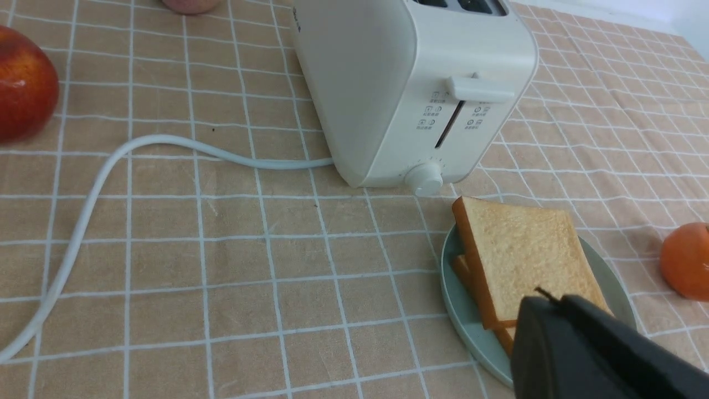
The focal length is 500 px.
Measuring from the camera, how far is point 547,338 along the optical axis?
0.09 meters

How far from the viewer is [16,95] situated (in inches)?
12.93

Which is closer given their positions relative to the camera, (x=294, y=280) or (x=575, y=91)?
(x=294, y=280)

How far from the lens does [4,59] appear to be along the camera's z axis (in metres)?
0.32

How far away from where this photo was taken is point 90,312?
310 millimetres

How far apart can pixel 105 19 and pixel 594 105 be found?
0.62 metres

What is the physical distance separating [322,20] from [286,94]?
84 mm

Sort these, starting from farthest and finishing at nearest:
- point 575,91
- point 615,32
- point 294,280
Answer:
point 615,32 → point 575,91 → point 294,280

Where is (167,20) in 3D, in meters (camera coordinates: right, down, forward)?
(-0.188, -0.182, 0.494)

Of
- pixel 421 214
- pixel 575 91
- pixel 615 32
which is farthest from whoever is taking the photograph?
pixel 615 32

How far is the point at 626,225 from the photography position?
1.870 feet

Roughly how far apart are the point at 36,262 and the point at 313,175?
219 mm

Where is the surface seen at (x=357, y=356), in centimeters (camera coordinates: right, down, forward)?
(-0.1, 10.9, 36.3)

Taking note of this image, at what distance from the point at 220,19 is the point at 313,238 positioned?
0.899ft

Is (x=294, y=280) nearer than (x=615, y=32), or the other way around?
(x=294, y=280)

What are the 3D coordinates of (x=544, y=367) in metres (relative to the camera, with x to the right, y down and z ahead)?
(0.033, 0.028, 0.088)

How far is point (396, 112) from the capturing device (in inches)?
14.05

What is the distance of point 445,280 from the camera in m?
0.42

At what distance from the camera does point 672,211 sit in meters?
0.62

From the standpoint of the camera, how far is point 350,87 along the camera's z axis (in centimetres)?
40.5

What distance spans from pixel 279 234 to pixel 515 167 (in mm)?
299

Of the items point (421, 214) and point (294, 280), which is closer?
point (294, 280)

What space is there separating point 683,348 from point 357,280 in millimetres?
331
